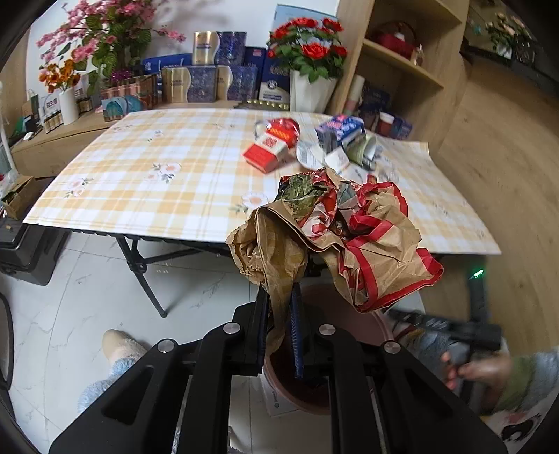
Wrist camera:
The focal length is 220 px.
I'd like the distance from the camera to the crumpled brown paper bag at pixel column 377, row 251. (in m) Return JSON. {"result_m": 0.116}
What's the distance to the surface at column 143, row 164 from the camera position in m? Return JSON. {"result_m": 0.339}
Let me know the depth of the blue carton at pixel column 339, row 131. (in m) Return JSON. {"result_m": 0.406}
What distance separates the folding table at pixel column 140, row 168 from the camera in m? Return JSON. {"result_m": 0.329}
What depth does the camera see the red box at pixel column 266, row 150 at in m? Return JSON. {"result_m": 0.357}
